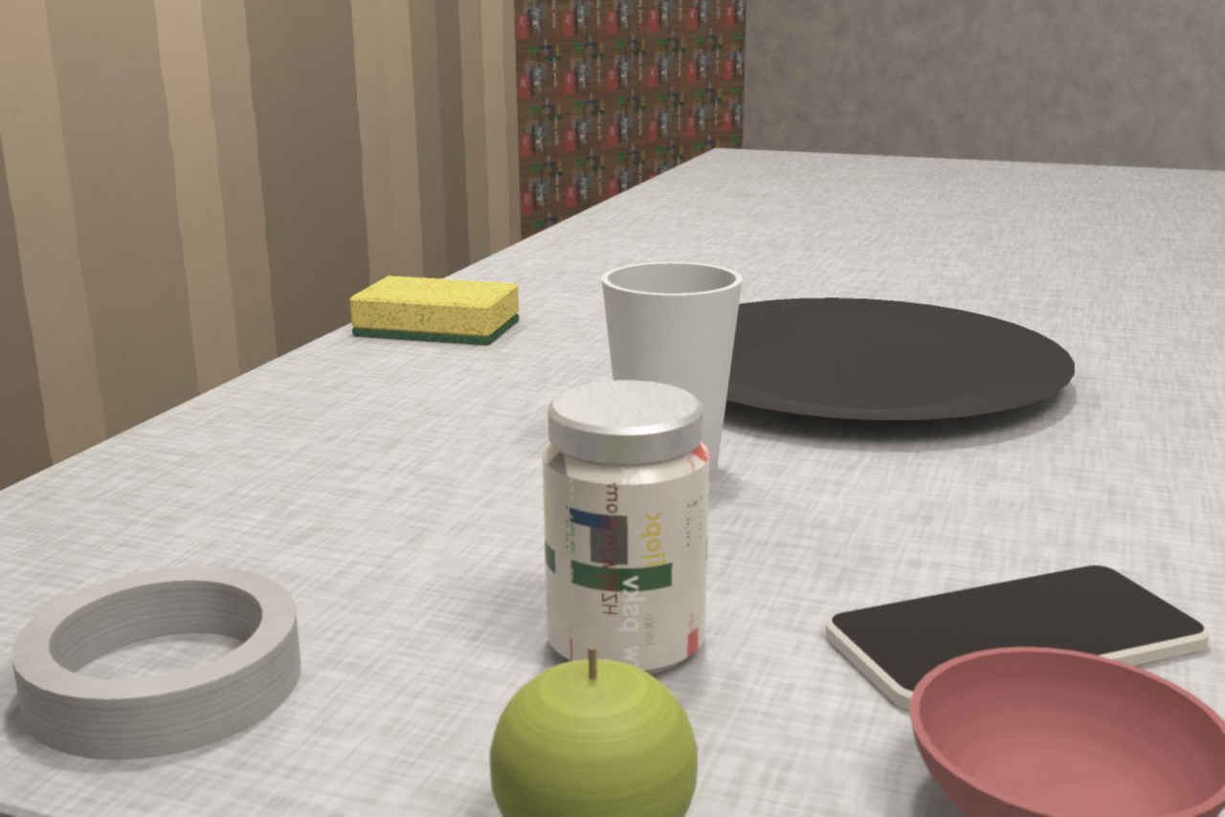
For the log: distance between the plate at <888, 360> and the sponge at <435, 310>? Measure in cm.
31.5
How far does the cup lie from the point of view of this shot? Measure in cm.
63.4
how far apart the cup at <676, 332> and the jar at <626, 523>
Measure in cm.
18.5
how long the sponge in real life
Measure in cm.
12.1
